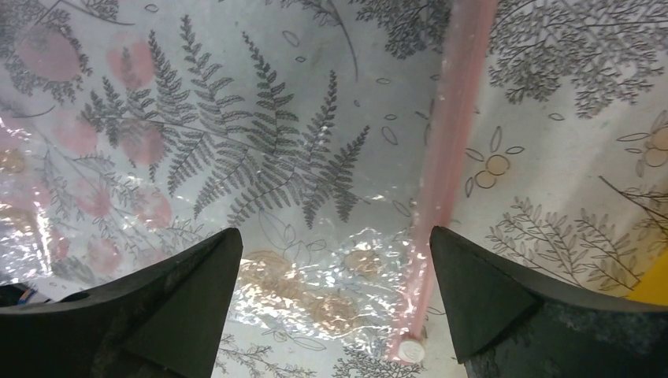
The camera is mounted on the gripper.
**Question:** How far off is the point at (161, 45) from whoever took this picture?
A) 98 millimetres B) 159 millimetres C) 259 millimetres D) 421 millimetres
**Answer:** B) 159 millimetres

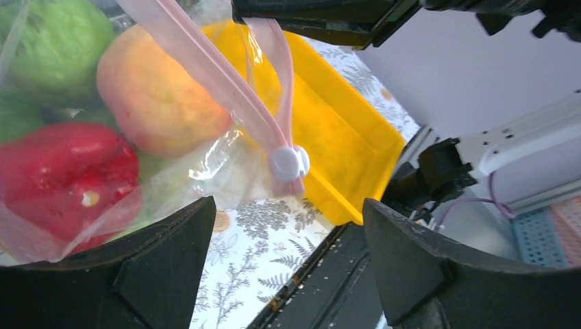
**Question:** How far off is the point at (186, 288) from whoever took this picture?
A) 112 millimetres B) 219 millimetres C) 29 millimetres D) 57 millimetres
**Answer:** A) 112 millimetres

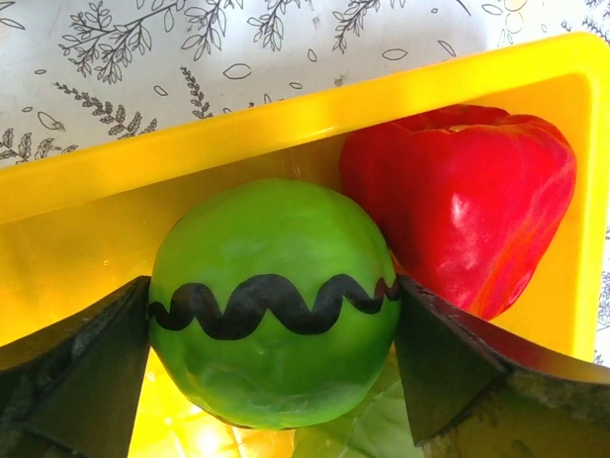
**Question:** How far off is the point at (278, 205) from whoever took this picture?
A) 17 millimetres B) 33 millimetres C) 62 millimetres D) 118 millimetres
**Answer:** D) 118 millimetres

